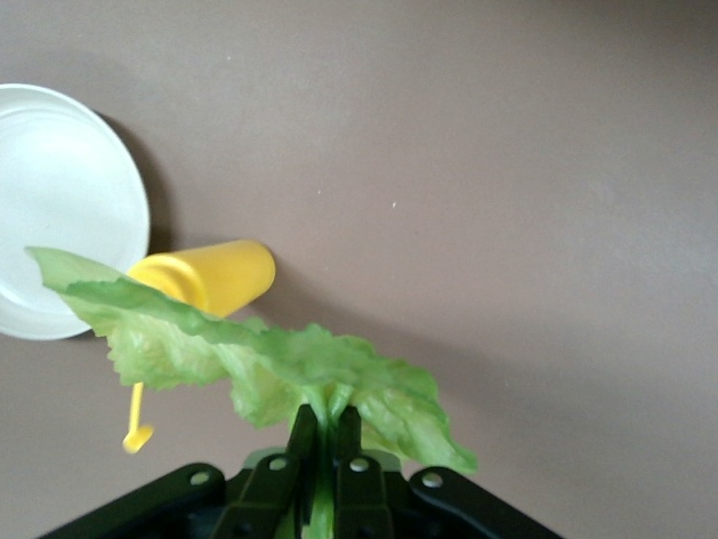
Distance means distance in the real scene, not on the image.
the spot at (17, 186) → the spot at (45, 173) length ... 3 cm
the spot at (679, 402) depth value ... 34 cm
the spot at (77, 504) distance to camera ... 40 cm
sensor-to-spot at (45, 173) distance ... 36 cm
camera range to the spot at (17, 186) ... 36 cm
